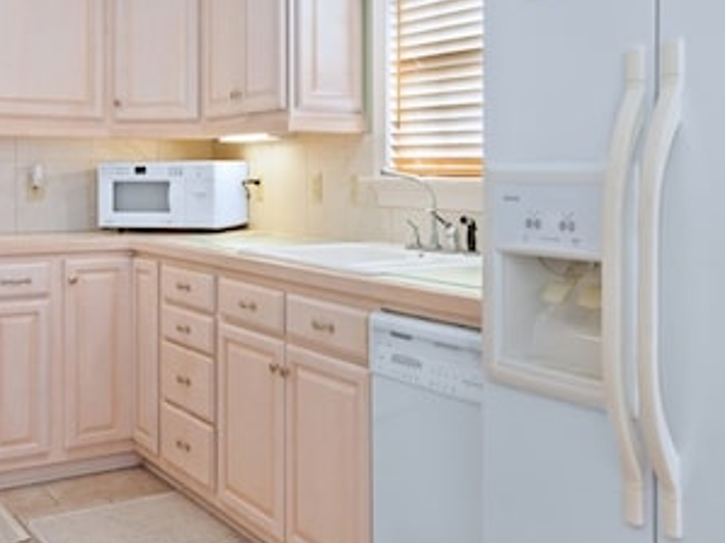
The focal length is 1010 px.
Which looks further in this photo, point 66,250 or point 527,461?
point 66,250

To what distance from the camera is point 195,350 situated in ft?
11.6

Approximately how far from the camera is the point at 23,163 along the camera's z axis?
4.50m

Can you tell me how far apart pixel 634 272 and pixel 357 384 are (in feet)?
3.88

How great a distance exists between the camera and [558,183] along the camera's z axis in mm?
1663

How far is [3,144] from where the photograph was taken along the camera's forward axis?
14.5 feet

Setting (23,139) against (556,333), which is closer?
(556,333)

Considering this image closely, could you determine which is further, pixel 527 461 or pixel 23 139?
pixel 23 139

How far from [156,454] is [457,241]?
1.54 metres

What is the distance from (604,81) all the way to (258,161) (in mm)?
3026

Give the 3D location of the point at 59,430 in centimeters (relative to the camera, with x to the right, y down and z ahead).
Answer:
(-117, 61, 404)

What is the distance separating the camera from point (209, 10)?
4142 mm

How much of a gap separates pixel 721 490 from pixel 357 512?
132 cm

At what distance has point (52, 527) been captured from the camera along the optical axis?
11.7 feet

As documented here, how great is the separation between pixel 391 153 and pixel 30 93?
5.21 ft

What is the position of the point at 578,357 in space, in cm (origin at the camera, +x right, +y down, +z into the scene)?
(38, 15, 177)

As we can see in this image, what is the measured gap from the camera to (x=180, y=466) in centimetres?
372

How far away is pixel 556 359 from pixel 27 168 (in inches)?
131

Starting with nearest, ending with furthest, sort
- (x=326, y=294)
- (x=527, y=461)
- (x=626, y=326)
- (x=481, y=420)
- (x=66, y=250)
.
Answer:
1. (x=626, y=326)
2. (x=527, y=461)
3. (x=481, y=420)
4. (x=326, y=294)
5. (x=66, y=250)

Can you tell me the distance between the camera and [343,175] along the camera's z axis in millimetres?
3895

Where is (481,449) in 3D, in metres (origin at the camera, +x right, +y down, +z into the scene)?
(0.25, 0.37, 2.13)

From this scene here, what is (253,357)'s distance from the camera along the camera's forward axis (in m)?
3.10

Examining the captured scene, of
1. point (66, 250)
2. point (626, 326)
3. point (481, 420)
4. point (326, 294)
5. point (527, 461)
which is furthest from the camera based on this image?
point (66, 250)
